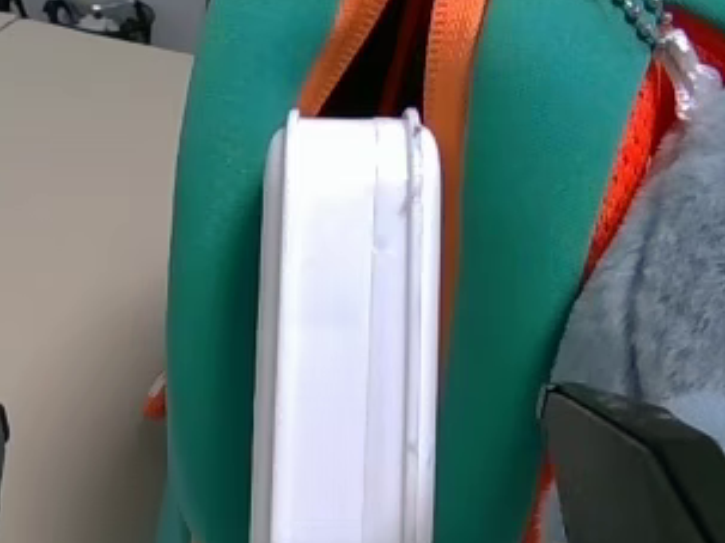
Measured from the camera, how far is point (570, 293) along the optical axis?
16.2 cm

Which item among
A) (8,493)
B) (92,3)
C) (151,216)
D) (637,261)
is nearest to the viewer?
(637,261)

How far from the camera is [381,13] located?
0.193 m

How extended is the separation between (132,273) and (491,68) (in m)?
0.361

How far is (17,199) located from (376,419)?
1.431 feet

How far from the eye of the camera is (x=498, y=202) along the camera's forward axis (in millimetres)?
165

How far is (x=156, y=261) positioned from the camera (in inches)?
20.14

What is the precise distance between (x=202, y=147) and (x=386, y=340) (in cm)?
6.2

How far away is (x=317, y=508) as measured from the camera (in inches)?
5.99

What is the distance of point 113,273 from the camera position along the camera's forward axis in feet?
1.615

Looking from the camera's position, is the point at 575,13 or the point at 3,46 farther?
the point at 3,46

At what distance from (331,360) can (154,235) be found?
39.3cm

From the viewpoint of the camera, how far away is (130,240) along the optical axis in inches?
20.58

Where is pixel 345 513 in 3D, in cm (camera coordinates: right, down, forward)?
(-0.3, 3.9, 15.3)

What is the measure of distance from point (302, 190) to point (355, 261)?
0.015m

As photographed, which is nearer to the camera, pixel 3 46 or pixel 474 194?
pixel 474 194

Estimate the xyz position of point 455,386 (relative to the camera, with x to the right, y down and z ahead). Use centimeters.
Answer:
(1.6, 2.0, 17.0)

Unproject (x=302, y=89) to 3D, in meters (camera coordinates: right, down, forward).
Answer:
(-0.012, -0.035, 0.191)

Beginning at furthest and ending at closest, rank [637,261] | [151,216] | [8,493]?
[151,216], [8,493], [637,261]

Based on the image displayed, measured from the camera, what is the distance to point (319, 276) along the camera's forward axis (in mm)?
160

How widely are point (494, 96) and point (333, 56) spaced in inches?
1.55

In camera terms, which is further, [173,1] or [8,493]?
[173,1]

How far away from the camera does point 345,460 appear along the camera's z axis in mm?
154
